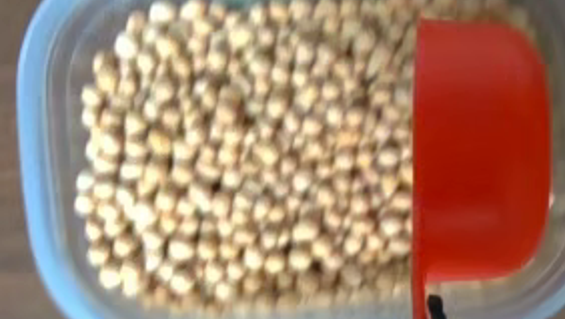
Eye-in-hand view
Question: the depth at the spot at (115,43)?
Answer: 20.2 centimetres

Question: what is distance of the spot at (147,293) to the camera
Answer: 19.6 centimetres

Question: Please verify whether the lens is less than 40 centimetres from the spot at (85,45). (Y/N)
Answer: Y

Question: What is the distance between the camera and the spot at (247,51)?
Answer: 20.1 centimetres

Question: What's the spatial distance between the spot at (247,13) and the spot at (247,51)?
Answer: 1.2 centimetres

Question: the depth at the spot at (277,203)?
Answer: 19.4 centimetres

